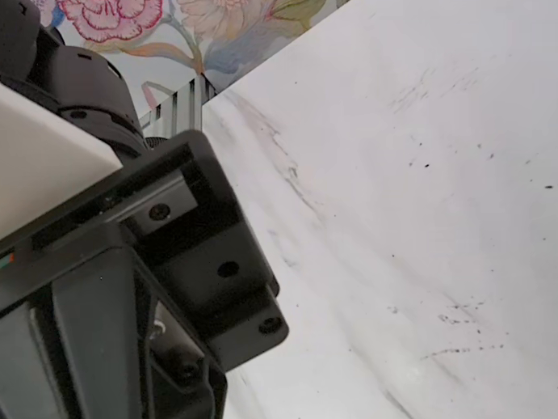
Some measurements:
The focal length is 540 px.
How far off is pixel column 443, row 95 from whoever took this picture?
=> 465 mm
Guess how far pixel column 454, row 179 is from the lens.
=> 419 mm
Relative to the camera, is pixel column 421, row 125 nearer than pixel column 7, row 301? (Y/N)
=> N
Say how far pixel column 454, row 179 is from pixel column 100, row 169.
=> 329 mm
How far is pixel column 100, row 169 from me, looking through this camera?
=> 136 mm
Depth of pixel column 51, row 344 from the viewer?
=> 118 mm
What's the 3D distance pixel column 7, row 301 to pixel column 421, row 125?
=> 389 mm
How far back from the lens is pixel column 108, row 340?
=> 115 mm
